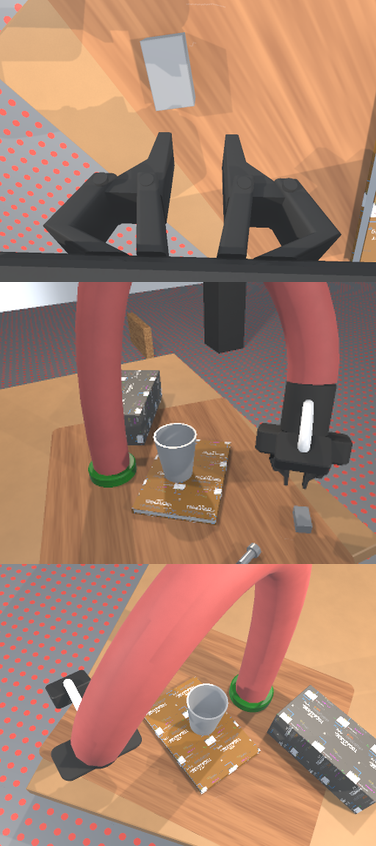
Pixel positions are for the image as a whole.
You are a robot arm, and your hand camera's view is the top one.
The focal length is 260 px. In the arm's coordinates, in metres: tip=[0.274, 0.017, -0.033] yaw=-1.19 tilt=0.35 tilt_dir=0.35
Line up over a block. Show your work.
Block: at (169, 71)
Going straight down, the gripper lands at: (200, 104)
Error right in the picture ≈ -0.017 m
Error up in the picture ≈ 0.025 m
Picture right, in the arm's axes = (cos(yaw), sin(yaw)) = (cos(-1.19), sin(-1.19)) = (0.372, -0.928)
Picture up, in the arm's axes = (-sin(yaw), cos(yaw)) = (0.928, 0.372)
Move = error right × picture right + error up × picture up = -0.017 × (0.372, -0.928) + 0.025 × (0.928, 0.372) = (0.017, 0.025) m
Target = tip + move = (0.274, 0.017) + (0.017, 0.025) = (0.291, 0.042) m
Distance to move = √(0.017² + 0.025²) = 0.030 m
Lined up to begin with (within 0.02 m)? 0.030 ≥ 0.02, so no
